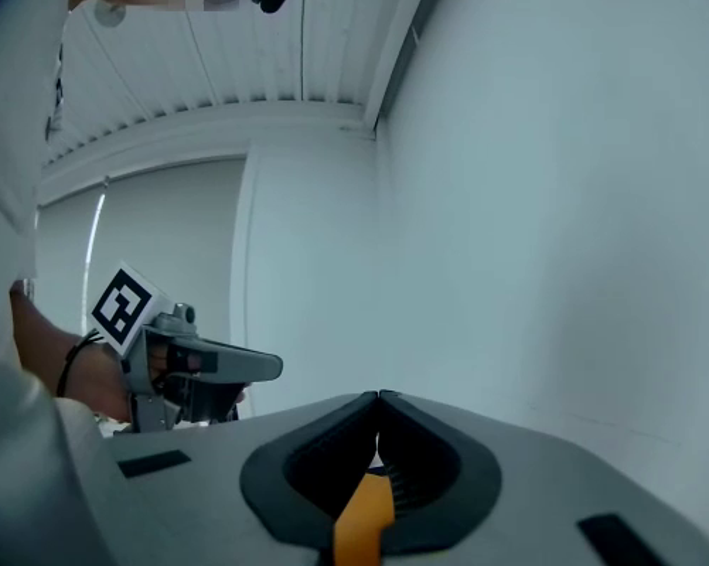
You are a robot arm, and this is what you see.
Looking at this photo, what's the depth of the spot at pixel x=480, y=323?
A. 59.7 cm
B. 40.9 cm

A

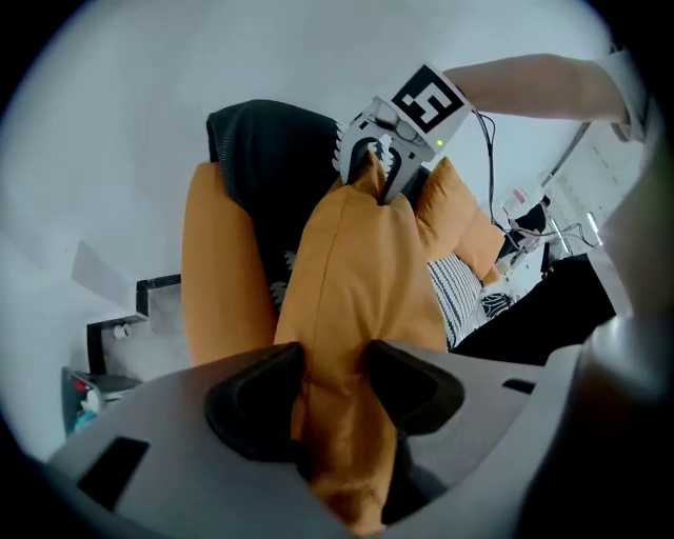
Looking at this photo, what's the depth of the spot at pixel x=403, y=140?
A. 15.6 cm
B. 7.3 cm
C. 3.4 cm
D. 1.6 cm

A

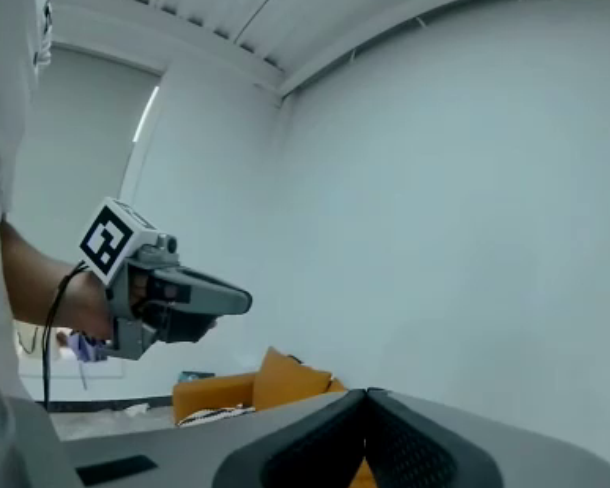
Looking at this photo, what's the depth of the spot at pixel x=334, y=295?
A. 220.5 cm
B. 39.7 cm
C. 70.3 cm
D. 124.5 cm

D

